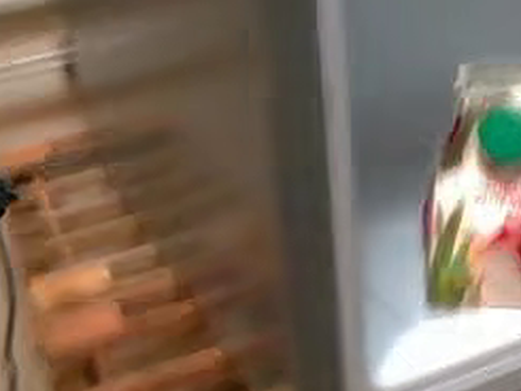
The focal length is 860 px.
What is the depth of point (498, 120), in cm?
39.0
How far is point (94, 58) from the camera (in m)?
0.595
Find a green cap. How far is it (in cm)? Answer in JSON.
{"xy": [509, 130], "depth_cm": 38.8}
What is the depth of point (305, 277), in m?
0.341
